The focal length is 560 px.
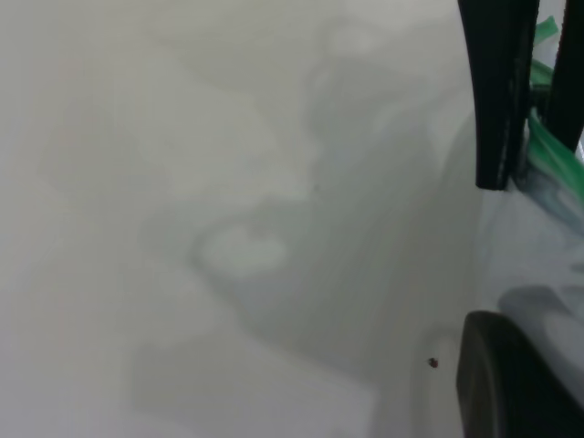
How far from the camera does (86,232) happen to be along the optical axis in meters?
0.309

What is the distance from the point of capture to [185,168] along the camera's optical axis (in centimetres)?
33.3

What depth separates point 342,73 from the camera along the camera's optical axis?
375 mm

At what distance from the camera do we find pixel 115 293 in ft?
0.945

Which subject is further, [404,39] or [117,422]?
[404,39]

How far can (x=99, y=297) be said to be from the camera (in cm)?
28.7

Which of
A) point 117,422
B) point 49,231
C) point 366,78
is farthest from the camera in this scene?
point 366,78

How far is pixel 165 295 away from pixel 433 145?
179 millimetres

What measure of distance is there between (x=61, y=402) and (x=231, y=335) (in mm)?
82

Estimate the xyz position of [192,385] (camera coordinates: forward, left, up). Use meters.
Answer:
(0.260, 0.049, -0.074)

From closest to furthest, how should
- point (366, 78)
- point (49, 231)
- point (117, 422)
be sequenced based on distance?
1. point (117, 422)
2. point (49, 231)
3. point (366, 78)

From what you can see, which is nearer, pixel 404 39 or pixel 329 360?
pixel 329 360

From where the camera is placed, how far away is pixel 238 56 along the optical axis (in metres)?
0.387

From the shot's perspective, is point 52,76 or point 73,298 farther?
point 52,76

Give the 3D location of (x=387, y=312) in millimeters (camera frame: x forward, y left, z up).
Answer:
(278, -44, -43)

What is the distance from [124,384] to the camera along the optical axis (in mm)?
261

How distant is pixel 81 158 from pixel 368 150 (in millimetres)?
173

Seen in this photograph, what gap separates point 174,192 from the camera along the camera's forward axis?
1.061ft

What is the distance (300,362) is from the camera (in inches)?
10.41

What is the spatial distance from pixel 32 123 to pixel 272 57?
161 millimetres

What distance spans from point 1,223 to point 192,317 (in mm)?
127

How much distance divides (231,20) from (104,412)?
0.284 m

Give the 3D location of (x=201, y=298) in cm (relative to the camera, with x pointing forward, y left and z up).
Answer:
(28.5, 4.9, -3.7)
